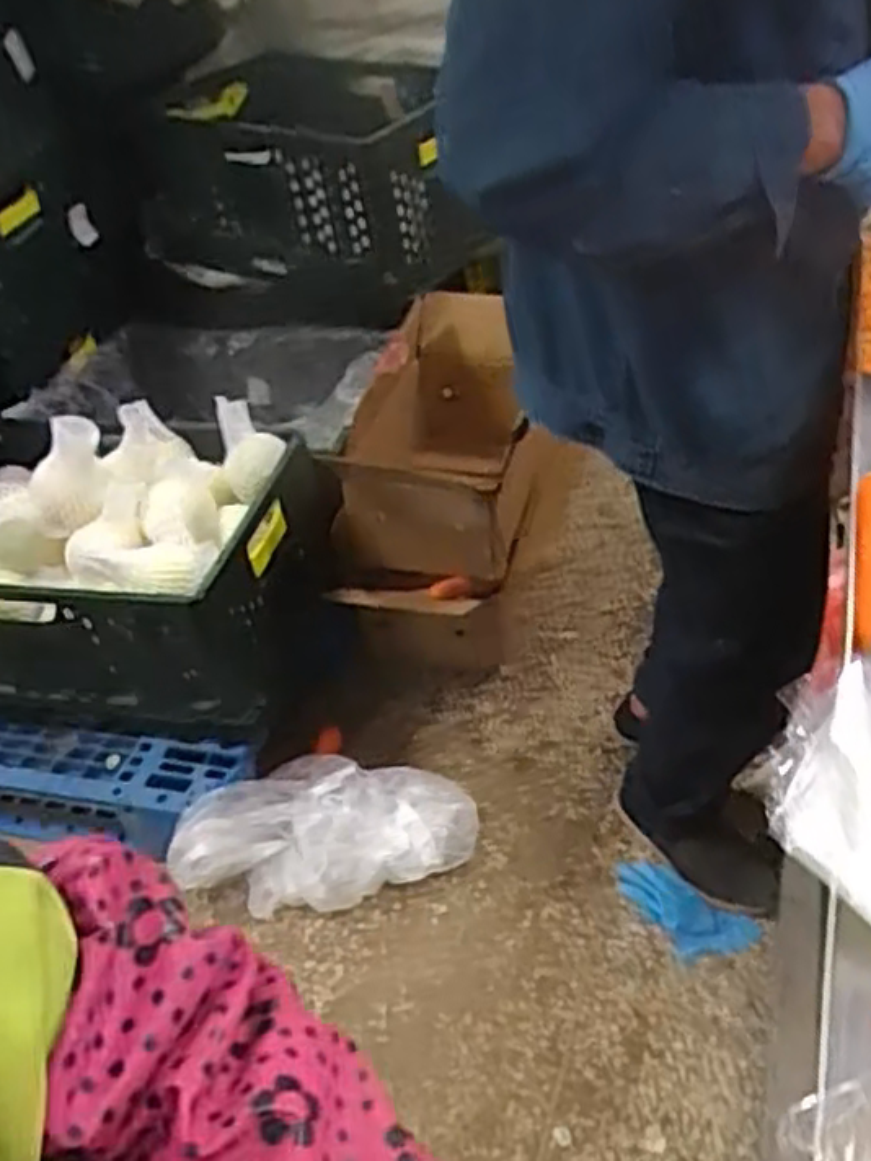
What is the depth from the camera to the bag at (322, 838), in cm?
154.9
